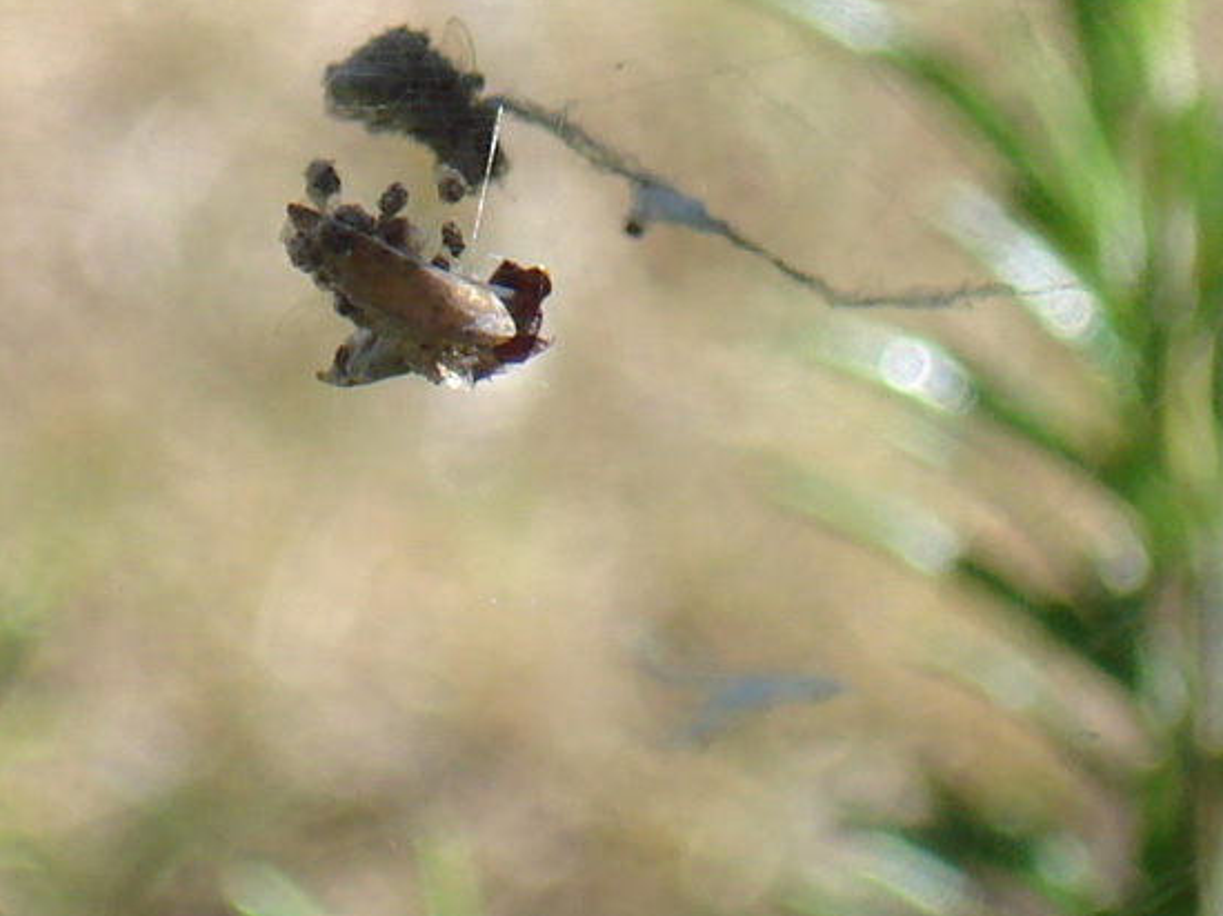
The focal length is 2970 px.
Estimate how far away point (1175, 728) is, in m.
0.140
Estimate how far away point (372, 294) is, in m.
0.154
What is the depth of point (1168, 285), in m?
0.136
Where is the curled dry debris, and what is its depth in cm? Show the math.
Location: (408, 292)
Edges: (287, 218), (523, 361)
Apparent size = √((523 - 287)² + (361 - 218)²) = 276 px
Actual size ≈ 1.4 cm
Distance from the camera = focal length × actual size / apparent size = 2970 × 1.4 / 276 = 15.1 cm
